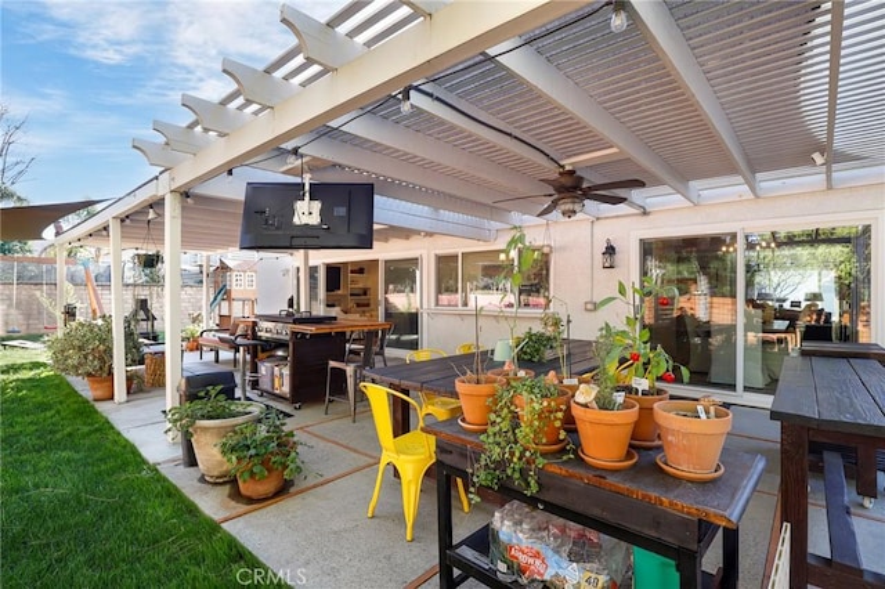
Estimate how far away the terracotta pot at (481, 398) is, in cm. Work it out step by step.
Edges: (481, 374), (481, 428)
Physical size: about 20.4 cm
Size in the image = 428 - 374 = 54 px
Focal length: about 430 px
Depth = focal length * physical size / size in the image = 430 * 20.4 / 54 = 162.4 cm
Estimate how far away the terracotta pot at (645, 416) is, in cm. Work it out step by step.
Edges: (655, 388), (655, 446)
Physical size: about 18.6 cm
Size in the image = 446 - 388 = 58 px
Depth = focal length * physical size / size in the image = 430 * 18.6 / 58 = 137.9 cm
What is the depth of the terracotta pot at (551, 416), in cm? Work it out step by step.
Edges: (557, 387), (557, 444)
Physical size: about 18.6 cm
Size in the image = 444 - 387 = 57 px
Depth = focal length * physical size / size in the image = 430 * 18.6 / 57 = 140.3 cm
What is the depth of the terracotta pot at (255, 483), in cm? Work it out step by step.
Edges: (238, 491), (285, 472)
Physical size: about 32.1 cm
Size in the image = sqrt((285 - 238)^2 + (491 - 472)^2) = 51 px
Depth = focal length * physical size / size in the image = 430 * 32.1 / 51 = 270.6 cm
